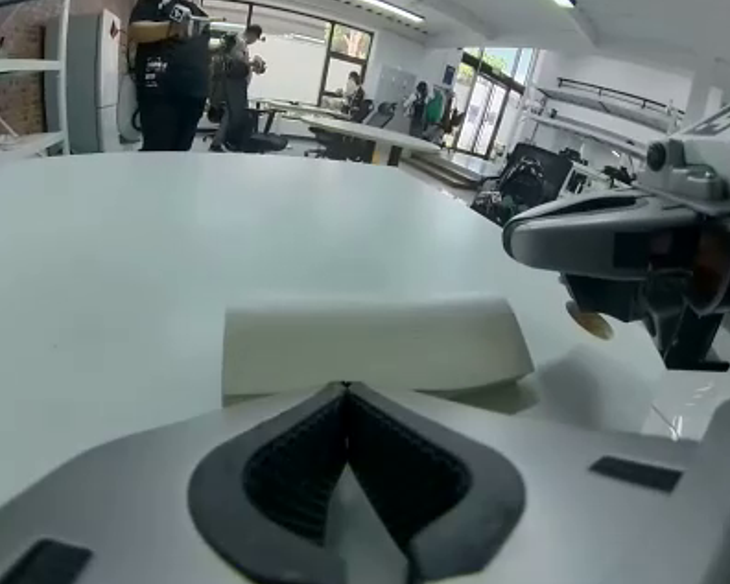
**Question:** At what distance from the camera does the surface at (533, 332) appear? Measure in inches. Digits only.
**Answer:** 8.6

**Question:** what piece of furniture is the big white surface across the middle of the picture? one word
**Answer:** table

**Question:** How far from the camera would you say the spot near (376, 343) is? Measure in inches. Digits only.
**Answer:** 5.5

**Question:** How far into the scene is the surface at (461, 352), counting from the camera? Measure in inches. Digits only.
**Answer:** 5.8

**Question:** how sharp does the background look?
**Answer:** a bit soft and blurry

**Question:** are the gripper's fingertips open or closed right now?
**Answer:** closed, tips touching

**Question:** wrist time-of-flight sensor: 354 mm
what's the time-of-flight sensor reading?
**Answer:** 354 mm

